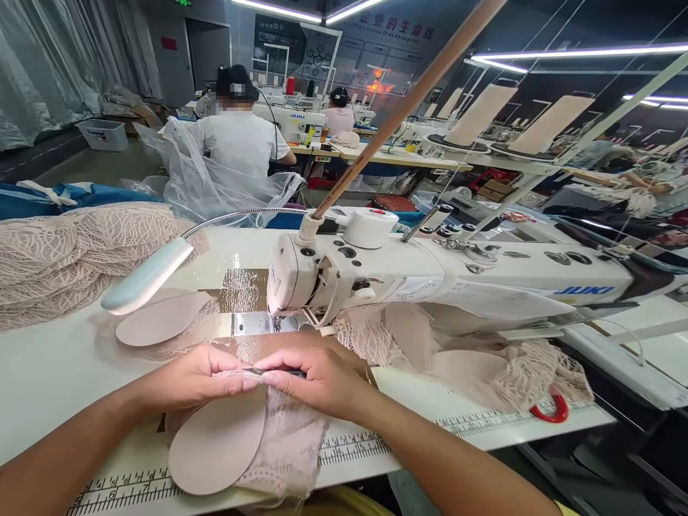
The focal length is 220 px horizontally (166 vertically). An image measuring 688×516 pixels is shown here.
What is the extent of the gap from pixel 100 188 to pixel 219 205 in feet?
0.777

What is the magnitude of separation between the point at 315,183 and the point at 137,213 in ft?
7.398

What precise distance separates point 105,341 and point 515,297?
494mm

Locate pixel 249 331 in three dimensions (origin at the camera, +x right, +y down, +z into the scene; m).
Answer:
(-0.142, 0.148, 0.313)

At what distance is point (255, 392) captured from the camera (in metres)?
0.217

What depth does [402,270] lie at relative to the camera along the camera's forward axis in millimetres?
218

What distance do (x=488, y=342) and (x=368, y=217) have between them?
37.5cm

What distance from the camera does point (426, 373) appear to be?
363 millimetres

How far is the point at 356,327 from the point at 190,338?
24.1 cm

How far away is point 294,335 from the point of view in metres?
0.339

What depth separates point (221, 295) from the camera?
0.337 metres

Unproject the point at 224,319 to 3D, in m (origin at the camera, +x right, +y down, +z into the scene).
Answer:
(-0.182, 0.126, 0.309)

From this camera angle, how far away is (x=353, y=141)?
1527 mm

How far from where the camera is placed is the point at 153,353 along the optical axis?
0.759ft

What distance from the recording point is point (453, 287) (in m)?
0.252

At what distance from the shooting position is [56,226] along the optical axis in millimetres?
232

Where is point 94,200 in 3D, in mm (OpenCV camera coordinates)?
(-495, -155, 339)

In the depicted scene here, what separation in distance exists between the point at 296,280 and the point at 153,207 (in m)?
0.356
